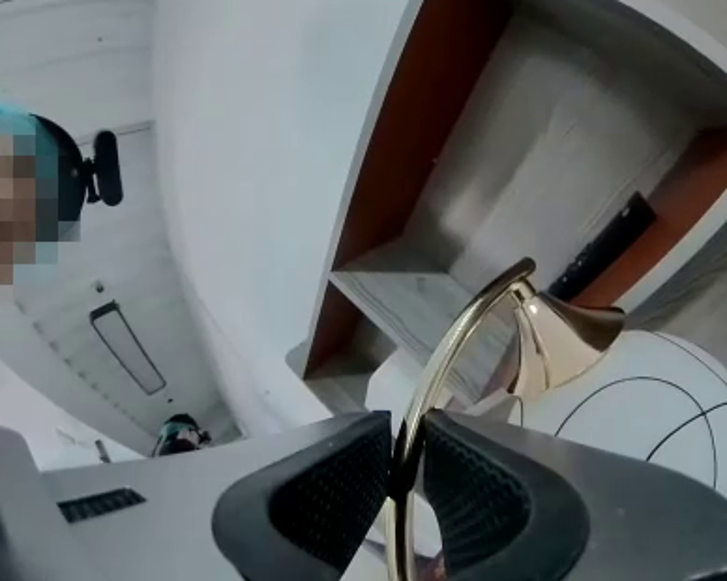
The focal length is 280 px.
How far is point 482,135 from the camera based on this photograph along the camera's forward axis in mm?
260

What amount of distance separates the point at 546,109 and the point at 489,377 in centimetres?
28.3

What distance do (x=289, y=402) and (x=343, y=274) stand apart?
1181 millimetres

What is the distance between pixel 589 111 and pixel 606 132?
2.5 centimetres

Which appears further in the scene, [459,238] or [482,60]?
[459,238]

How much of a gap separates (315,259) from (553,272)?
18.22 inches

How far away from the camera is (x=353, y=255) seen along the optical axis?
334mm

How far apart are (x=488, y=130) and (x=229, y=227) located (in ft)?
2.821

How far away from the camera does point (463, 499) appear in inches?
3.11

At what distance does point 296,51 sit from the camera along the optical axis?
392 mm

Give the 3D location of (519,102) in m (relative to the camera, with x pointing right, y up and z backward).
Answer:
(0.149, 0.188, -0.217)

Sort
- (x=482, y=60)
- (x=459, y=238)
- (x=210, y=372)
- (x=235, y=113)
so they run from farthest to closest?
(x=210, y=372) → (x=235, y=113) → (x=459, y=238) → (x=482, y=60)

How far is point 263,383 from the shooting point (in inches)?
59.00

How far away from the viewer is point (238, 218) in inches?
32.11

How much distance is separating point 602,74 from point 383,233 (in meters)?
0.296

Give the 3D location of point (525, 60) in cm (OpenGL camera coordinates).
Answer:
(14.8, 22.4, -19.3)

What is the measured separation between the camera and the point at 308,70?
15.50 inches

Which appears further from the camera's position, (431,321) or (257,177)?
(257,177)

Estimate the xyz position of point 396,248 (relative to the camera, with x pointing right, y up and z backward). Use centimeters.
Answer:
(4.4, 5.7, -37.9)

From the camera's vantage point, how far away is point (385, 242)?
1.228 feet

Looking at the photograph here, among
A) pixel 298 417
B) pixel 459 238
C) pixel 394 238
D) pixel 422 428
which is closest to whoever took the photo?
pixel 422 428

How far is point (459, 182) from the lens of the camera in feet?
0.999

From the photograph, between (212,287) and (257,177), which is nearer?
(257,177)
